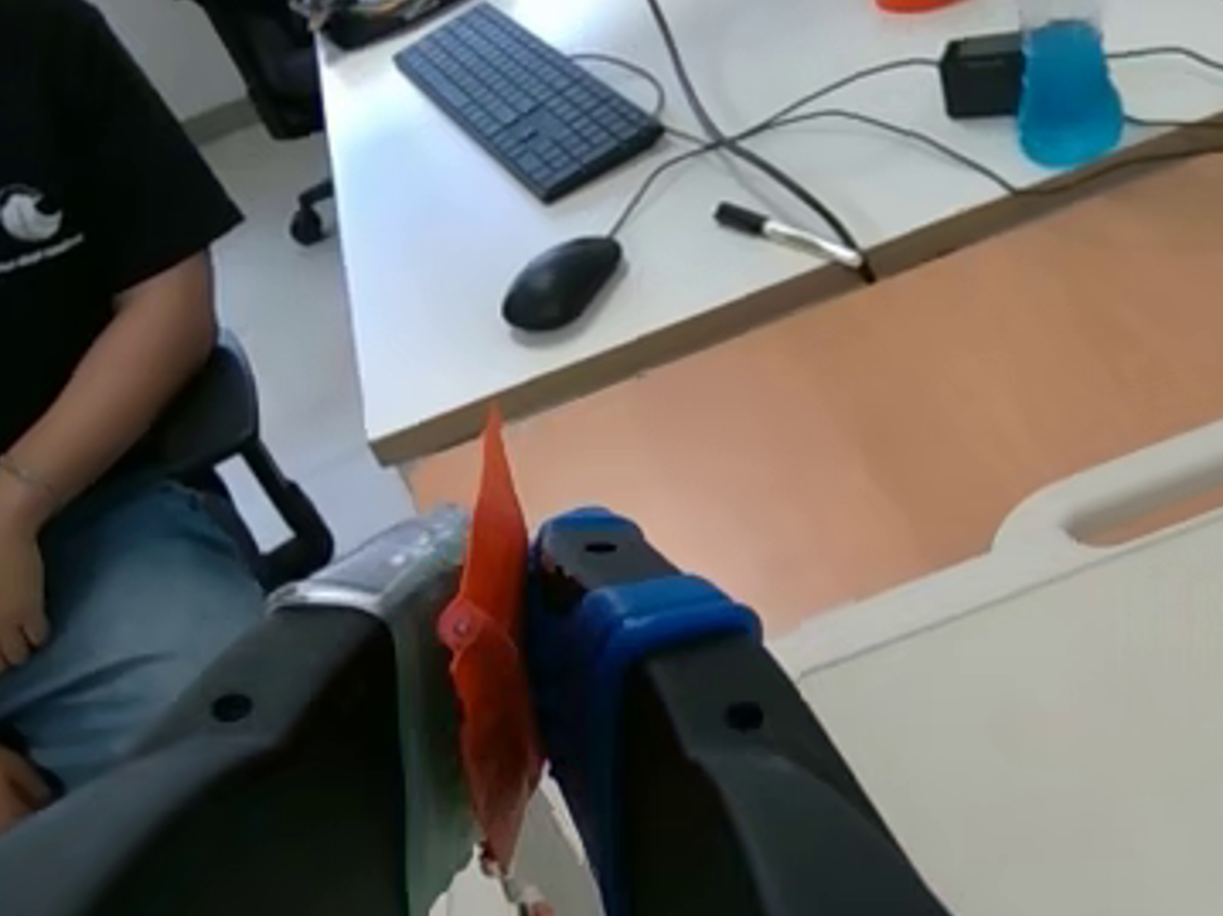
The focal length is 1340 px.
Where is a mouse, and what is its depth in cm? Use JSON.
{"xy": [574, 274], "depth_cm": 92.6}
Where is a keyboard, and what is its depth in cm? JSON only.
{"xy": [556, 127], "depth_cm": 110.9}
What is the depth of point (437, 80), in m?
1.25
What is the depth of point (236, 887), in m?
0.08
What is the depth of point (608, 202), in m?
1.02
